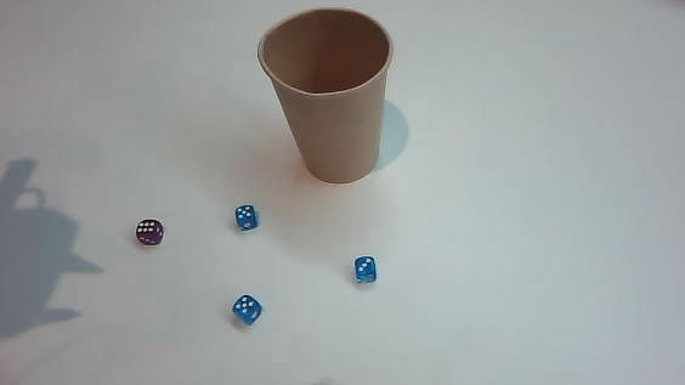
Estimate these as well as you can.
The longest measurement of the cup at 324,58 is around 10.4 centimetres.
